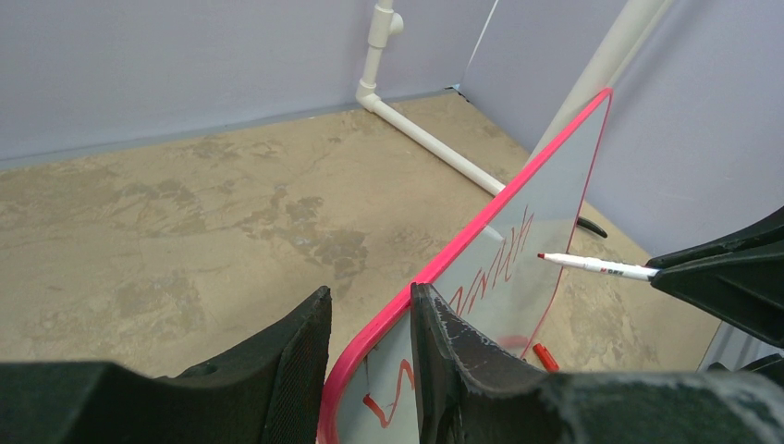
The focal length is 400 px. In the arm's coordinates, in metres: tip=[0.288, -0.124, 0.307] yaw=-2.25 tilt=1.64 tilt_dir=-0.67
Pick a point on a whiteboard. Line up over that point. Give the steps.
Whiteboard: at (488, 275)
Going straight down, the gripper lands: below the image
Gap right in the image ≈ 0.076 m
Gap up in the image ≈ 0.057 m
Image right, in the arm's axes = (cos(yaw), sin(yaw)) = (cos(-2.25), sin(-2.25)) = (-0.628, -0.778)
Image up, in the arm's axes = (-sin(yaw), cos(yaw)) = (0.778, -0.628)
Move = gap right × image right + gap up × image up = 0.076 × (-0.628, -0.778) + 0.057 × (0.778, -0.628) = (-0.003, -0.095) m
Goal = tip + move = (0.288, -0.124) + (-0.003, -0.095) = (0.285, -0.219) m
Length of the move = √((-0.003)² + (-0.095)²) = 0.095 m
Lined up to begin with (within 0.02 m)? 0.095 ≥ 0.02, so no
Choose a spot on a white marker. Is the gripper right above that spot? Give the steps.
White marker: at (632, 273)
Going straight down, the gripper lands: below the image
Gap right in the image ≈ 0.188 m
Gap up in the image ≈ 0.079 m
Image right, in the arm's axes = (cos(yaw), sin(yaw)) = (cos(-2.25), sin(-2.25)) = (-0.628, -0.778)
Image up, in the arm's axes = (-sin(yaw), cos(yaw)) = (0.778, -0.628)
Move = gap right × image right + gap up × image up = 0.188 × (-0.628, -0.778) + 0.079 × (0.778, -0.628) = (-0.057, -0.196) m
Goal = tip + move = (0.288, -0.124) + (-0.057, -0.196) = (0.231, -0.320) m
Length of the move = √((-0.057)² + (-0.196)²) = 0.204 m
Lined up (within 0.02 m)? 0.204 ≥ 0.02, so no
